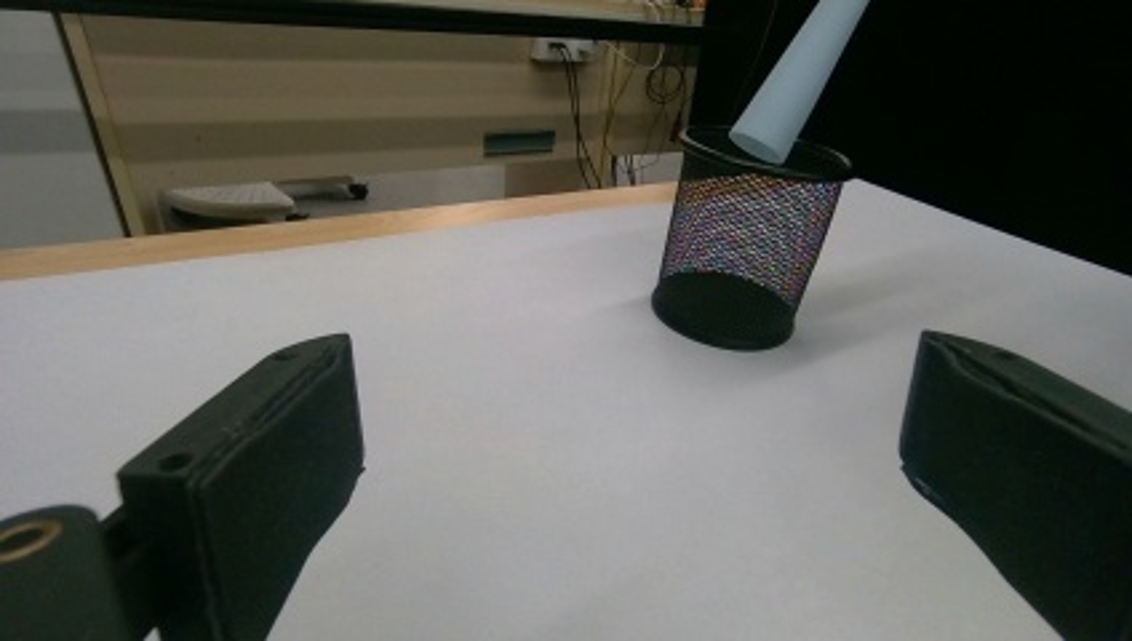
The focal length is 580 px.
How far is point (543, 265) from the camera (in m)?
0.377
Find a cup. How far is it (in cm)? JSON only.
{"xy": [751, 209], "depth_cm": 27.7}
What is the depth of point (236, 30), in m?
1.119
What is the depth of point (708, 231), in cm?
29.3
